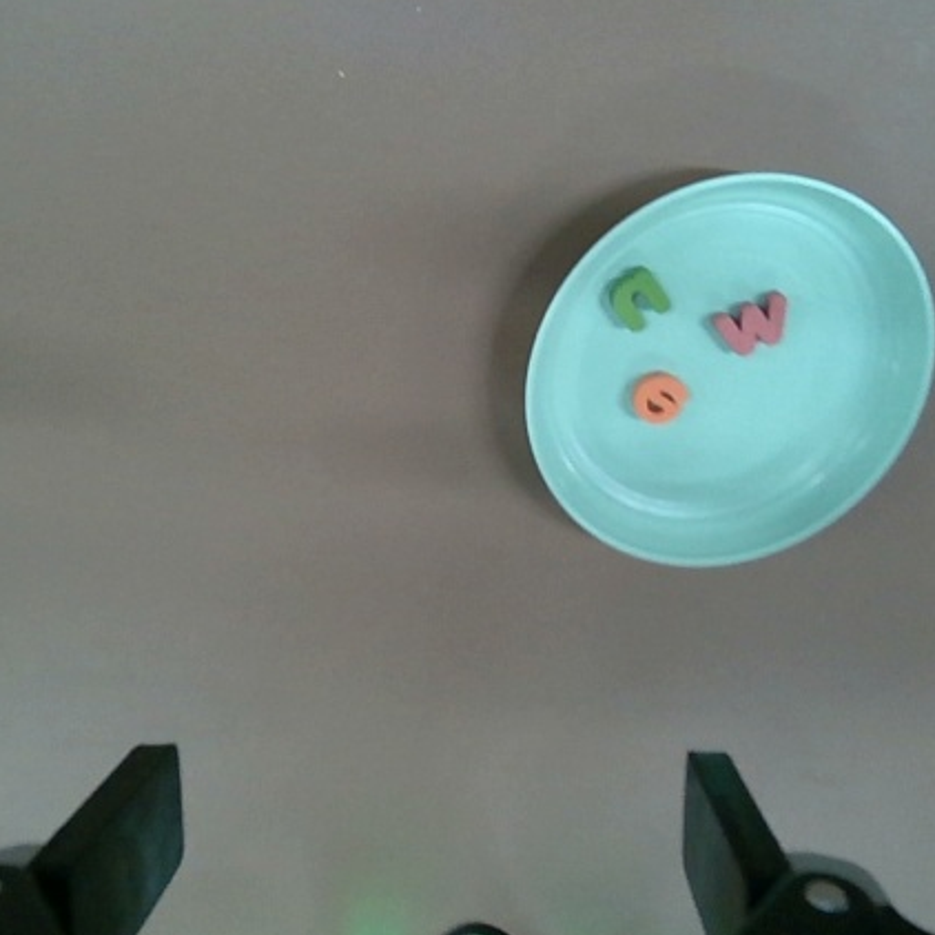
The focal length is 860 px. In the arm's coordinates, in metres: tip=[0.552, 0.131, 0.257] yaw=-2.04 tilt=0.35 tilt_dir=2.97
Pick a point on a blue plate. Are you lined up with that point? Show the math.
Blue plate: at (789, 430)
Where the gripper would land: (407, 340)
Error right in the image ≈ 0.195 m
Error up in the image ≈ -0.056 m
Image right, in the arm's axes = (cos(yaw), sin(yaw)) = (cos(-2.04), sin(-2.04)) = (-0.452, -0.892)
Image up, in the arm's axes = (-sin(yaw), cos(yaw)) = (0.892, -0.452)
Move = error right * image right + error up * image up = 0.195 * (-0.452, -0.892) + (-0.056) * (0.892, -0.452) = (-0.138, -0.149) m
New position = tip + move = (0.552, 0.131) + (-0.138, -0.149) = (0.414, -0.018) m
Distance to move = sqrt((-0.138)^2 + (-0.149)^2) = 0.203 m
Lined up (within 0.02 m)? 0.203 >= 0.02, so no
